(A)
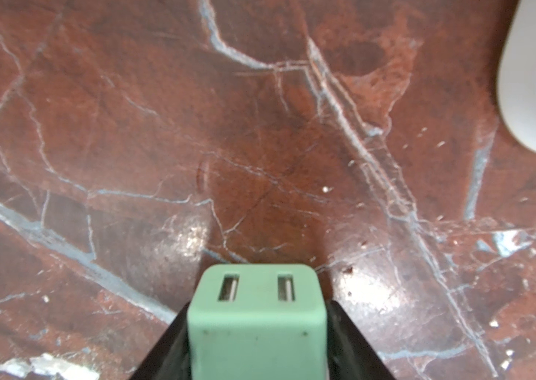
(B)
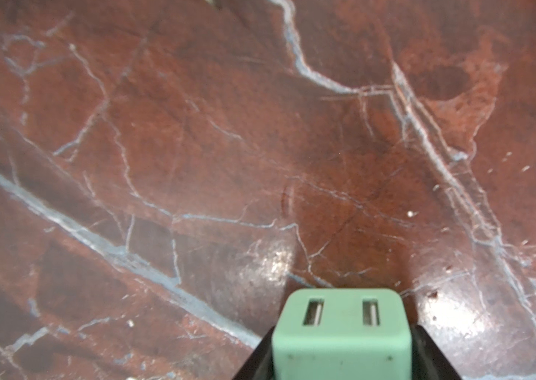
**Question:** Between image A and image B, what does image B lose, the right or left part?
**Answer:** right

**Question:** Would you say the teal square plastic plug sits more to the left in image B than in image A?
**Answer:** no

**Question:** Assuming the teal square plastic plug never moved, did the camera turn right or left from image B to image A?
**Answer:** right

